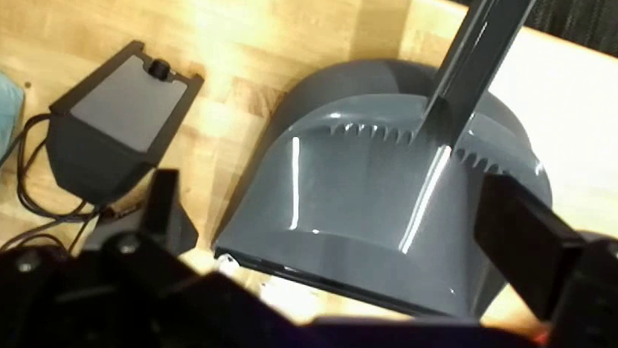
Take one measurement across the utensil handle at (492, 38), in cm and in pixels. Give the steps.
Physical span ~ 3.2 cm
Endpoints: (463, 22), (509, 47)
Span in the image = sqrt((509 - 463)**2 + (47 - 22)**2) = 52 px
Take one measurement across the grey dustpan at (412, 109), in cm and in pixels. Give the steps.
Physical span ~ 16.1 cm
Endpoints: (327, 68), (545, 173)
Span in the image = sqrt((545 - 327)**2 + (173 - 68)**2) = 242 px
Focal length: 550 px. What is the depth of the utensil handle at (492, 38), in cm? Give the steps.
Distance from the camera = focal length * physical span / span in the image = 550 * 3.2 / 52 = 33.8 cm
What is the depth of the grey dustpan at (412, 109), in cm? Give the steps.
Distance from the camera = focal length * physical span / span in the image = 550 * 16.1 / 242 = 36.6 cm
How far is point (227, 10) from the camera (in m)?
0.423
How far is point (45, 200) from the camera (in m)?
0.479
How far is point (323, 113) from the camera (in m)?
0.364
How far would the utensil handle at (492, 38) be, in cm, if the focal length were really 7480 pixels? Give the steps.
Distance from the camera = focal length * physical span / span in the image = 7480 * 3.2 / 52 = 460.3 cm
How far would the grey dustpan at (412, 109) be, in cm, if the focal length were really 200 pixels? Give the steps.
Distance from the camera = focal length * physical span / span in the image = 200 * 16.1 / 242 = 13.3 cm
